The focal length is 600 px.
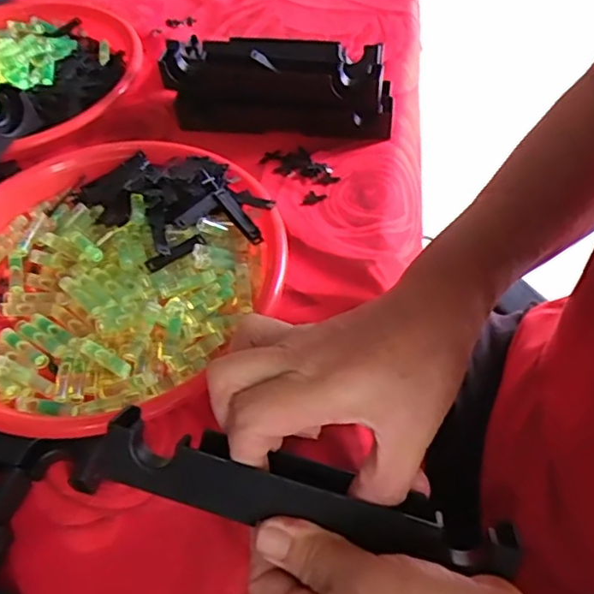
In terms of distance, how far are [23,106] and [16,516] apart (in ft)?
1.084

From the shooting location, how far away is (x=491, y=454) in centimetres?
39.7

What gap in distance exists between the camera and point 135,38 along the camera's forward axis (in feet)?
2.035

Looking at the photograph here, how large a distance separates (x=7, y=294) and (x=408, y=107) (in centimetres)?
39.8

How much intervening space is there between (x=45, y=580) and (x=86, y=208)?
264 millimetres

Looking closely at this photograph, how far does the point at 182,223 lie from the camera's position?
0.437m

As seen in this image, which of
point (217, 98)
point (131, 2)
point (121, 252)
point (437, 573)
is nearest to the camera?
point (437, 573)

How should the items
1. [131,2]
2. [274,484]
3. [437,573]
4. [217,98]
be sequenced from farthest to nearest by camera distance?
[131,2], [217,98], [274,484], [437,573]

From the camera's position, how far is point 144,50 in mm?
625

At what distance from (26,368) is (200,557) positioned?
0.168m

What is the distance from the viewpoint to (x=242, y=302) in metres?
0.419

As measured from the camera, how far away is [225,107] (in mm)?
538

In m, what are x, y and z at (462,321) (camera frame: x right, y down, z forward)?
(0.082, 0.012, 0.296)

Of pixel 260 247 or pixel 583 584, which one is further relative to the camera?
pixel 260 247

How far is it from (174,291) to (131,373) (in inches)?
2.58

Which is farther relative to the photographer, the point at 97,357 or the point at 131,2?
the point at 131,2

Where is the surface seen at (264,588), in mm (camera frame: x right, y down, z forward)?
(-15, 133, 283)

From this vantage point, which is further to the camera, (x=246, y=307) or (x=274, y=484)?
(x=246, y=307)

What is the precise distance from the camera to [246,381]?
0.935 feet

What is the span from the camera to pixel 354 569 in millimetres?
251

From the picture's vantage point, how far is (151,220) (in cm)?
44.1

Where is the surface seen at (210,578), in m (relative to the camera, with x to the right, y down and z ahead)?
(-0.047, 0.151, 0.332)

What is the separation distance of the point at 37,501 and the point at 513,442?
0.289 meters
